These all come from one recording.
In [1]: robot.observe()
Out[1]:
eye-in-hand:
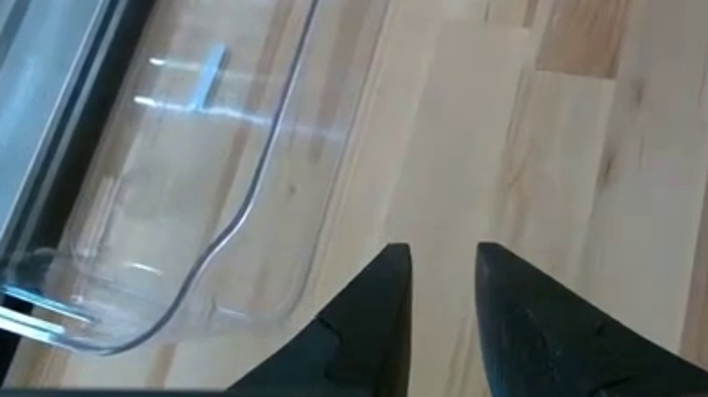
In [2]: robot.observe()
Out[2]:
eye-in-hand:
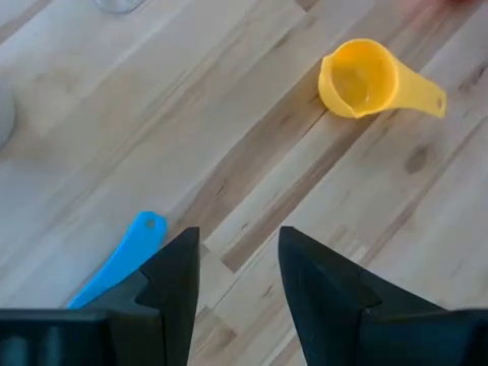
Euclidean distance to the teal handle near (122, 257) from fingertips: 20.6 cm
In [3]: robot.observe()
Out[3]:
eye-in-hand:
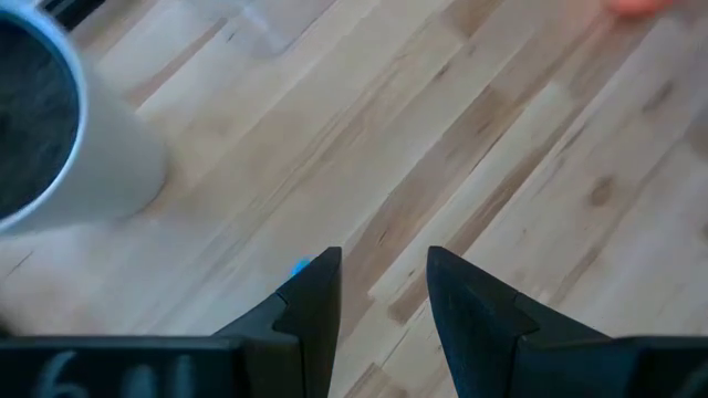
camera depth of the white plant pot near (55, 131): 20.1 cm
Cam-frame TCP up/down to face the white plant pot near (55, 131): Up
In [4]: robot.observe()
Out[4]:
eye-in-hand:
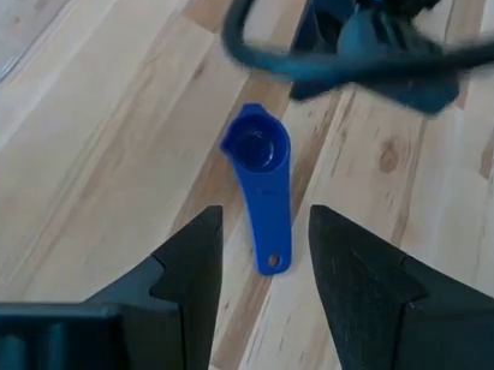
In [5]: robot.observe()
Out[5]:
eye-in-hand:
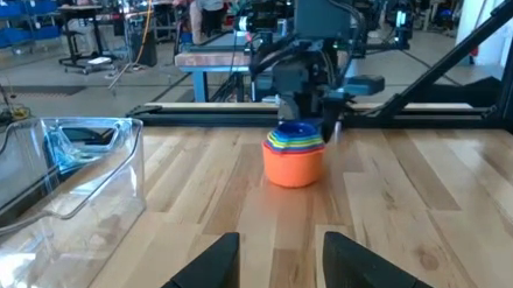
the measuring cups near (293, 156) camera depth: 50.1 cm
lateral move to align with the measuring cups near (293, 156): Right 4.3 cm
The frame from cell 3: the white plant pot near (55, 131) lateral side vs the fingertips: Left
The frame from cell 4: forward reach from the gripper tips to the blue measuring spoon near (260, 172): 18.8 cm
